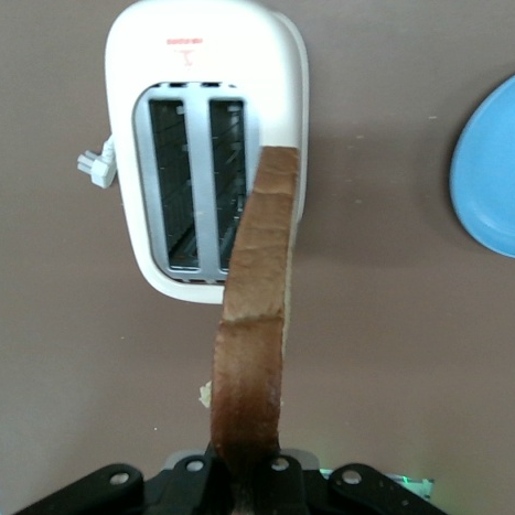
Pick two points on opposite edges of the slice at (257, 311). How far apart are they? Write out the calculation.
Actual size ≈ 2.0 cm
Endpoints: (223, 309), (288, 314)
Size in pixels = √((288 - 223)² + (314 - 309)²) = 65 px
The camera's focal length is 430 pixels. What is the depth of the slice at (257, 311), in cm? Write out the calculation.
Distance from the camera = focal length · actual size / size in pixels = 430 · 2.0 / 65 = 13.2 cm
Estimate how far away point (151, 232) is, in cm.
33.3
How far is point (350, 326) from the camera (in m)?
0.543
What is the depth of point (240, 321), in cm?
12.4
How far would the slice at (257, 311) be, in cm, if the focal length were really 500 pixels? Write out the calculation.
Distance from the camera = focal length · actual size / size in pixels = 500 · 2.0 / 65 = 15.4 cm
